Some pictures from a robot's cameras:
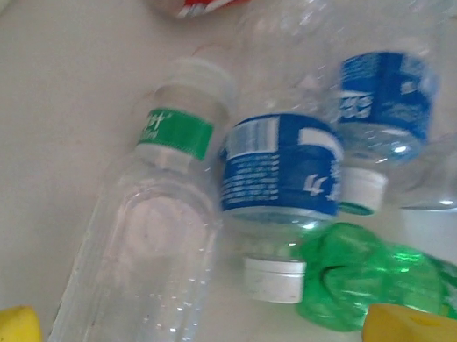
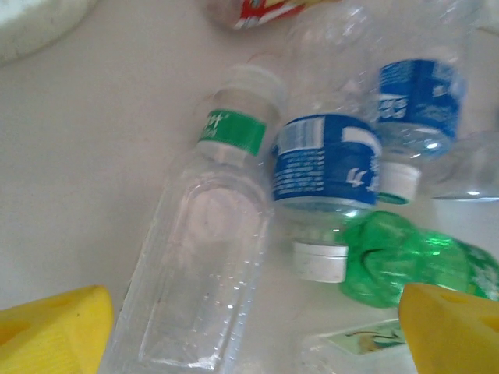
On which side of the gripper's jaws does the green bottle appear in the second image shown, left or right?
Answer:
right
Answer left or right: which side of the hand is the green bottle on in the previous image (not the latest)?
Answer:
right
